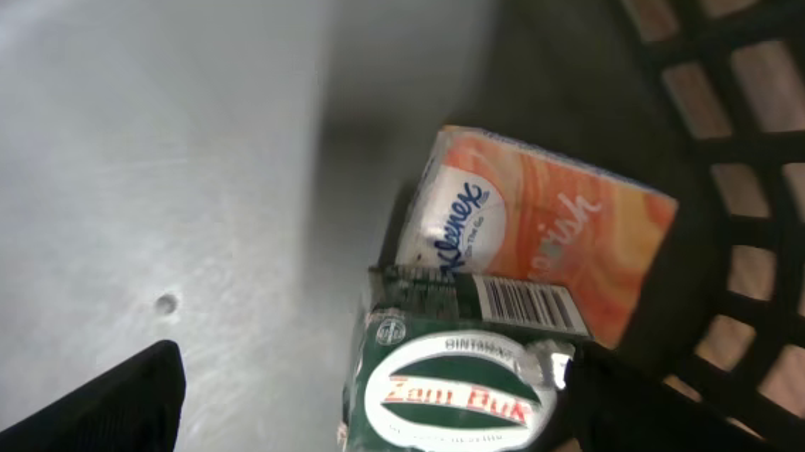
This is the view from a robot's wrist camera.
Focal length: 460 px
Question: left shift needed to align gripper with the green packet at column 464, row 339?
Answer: no

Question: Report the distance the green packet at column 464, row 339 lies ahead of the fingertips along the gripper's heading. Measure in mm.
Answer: 25 mm

